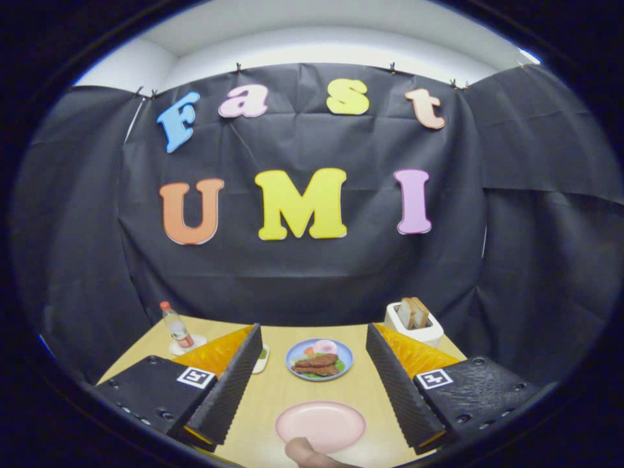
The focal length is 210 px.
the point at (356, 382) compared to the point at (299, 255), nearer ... the point at (356, 382)
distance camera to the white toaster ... 396mm
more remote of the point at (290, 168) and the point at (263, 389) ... the point at (290, 168)
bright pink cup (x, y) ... not visible
